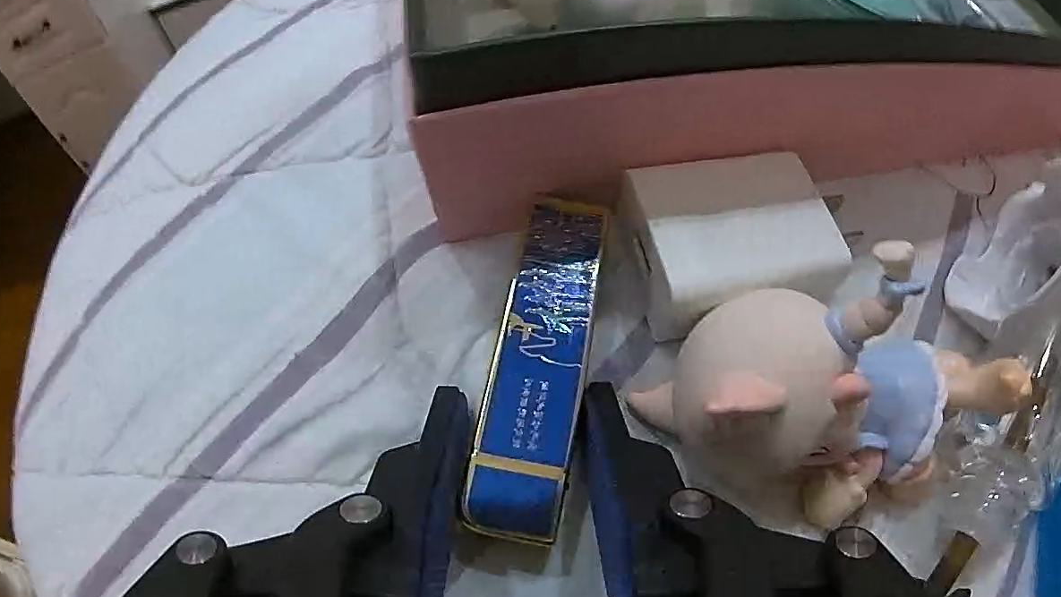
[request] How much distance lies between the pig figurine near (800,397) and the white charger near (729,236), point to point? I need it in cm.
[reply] 4 centimeters
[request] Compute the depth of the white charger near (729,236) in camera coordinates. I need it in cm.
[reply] 12 centimeters
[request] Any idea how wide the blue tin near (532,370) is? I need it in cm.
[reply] 2 centimeters
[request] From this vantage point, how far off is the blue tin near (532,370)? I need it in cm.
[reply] 11 centimeters
